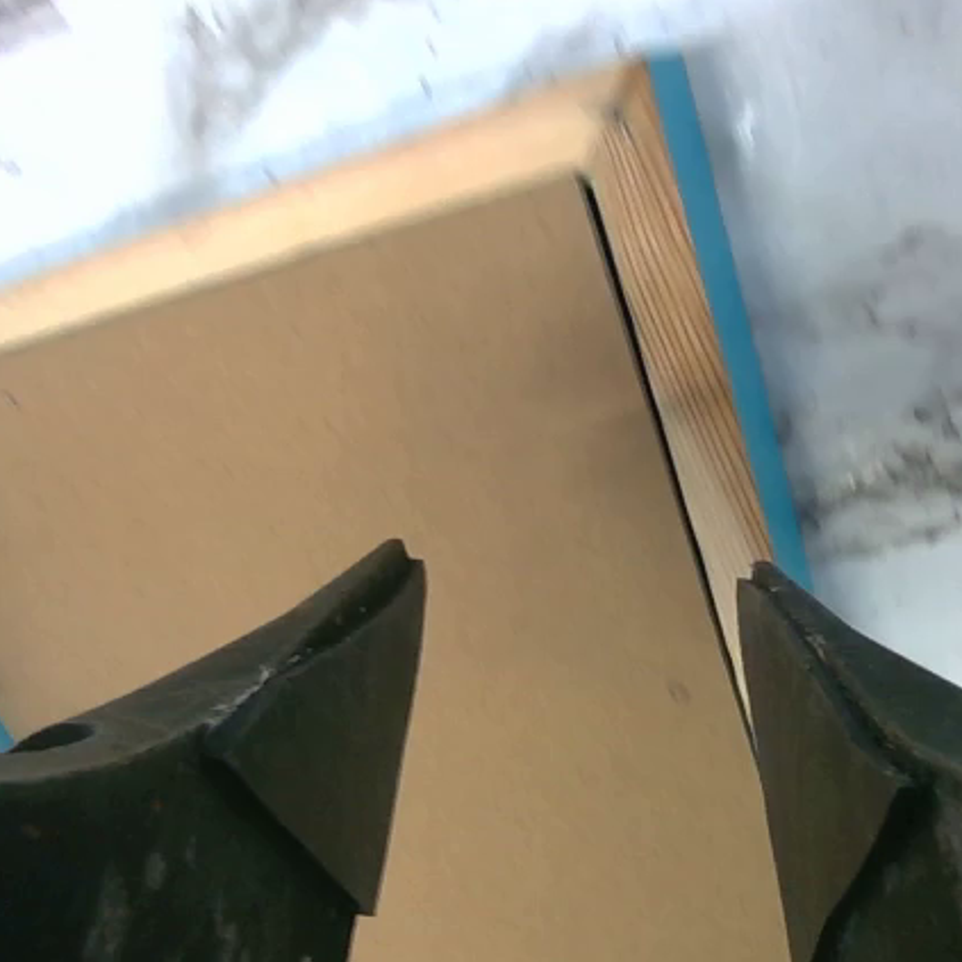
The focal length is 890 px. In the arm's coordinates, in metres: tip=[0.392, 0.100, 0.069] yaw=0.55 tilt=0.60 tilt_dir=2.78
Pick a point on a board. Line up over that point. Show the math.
Board: at (333, 462)
Going straight down, the gripper lands at: (662, 487)
Gap right in the image ~ -0.084 m
Gap up in the image ~ -0.006 m (as if seen from straight overhead; perspective puts the point's pixel above the landing spot)
Image right, in the arm's axes = (cos(yaw), sin(yaw)) = (cos(0.55), sin(0.55)) = (0.853, 0.523)
Image up, in the arm's axes = (-sin(yaw), cos(yaw)) = (-0.523, 0.853)
Move = gap right * image right + gap up * image up = -0.084 * (0.853, 0.523) + (-0.006) * (-0.523, 0.853) = (-0.069, -0.049) m
Target = tip + move = (0.392, 0.100) + (-0.069, -0.049) = (0.323, 0.051) m
Length of the move = sqrt((-0.069)**2 + (-0.049)**2) = 0.085 m
Lined up to begin with (within 0.02 m)? 0.085 >= 0.02, so no
